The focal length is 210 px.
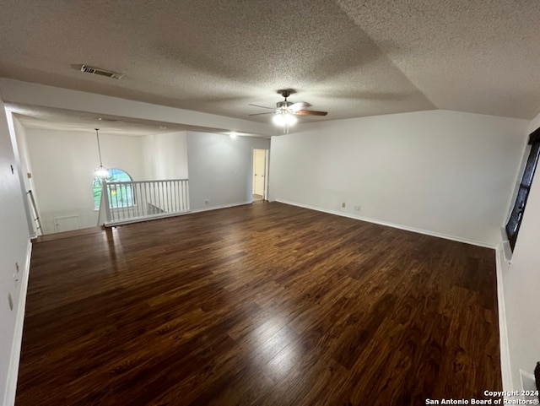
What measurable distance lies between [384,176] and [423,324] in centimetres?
370

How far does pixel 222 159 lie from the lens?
6.79 metres

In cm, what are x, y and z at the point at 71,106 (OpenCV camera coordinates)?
(-310, -150, 330)

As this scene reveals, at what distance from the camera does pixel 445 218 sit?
4.48m

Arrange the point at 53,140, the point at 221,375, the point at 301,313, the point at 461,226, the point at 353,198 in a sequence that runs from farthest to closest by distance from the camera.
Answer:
the point at 53,140, the point at 353,198, the point at 461,226, the point at 301,313, the point at 221,375

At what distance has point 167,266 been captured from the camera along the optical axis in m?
3.08

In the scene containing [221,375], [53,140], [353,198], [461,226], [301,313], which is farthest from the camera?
[53,140]

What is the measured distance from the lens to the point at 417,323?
216 cm

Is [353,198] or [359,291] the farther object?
[353,198]

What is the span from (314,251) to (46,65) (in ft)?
13.9

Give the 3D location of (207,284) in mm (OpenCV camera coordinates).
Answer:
(-786, 1037, 2680)

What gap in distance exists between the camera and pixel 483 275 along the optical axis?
3.13 metres

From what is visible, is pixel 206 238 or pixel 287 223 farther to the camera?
pixel 287 223

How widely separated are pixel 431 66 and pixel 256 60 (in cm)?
175

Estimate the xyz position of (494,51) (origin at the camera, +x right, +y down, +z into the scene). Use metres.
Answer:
(1.77, -1.19, 1.66)

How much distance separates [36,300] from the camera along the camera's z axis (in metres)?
2.29

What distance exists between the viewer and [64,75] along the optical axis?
2625 mm

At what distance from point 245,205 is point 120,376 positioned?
18.8 feet

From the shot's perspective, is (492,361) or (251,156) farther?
(251,156)

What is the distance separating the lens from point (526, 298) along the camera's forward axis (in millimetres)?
1632

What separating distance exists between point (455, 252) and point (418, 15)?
407 centimetres

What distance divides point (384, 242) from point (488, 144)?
2565mm

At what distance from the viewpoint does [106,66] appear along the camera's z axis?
2320mm
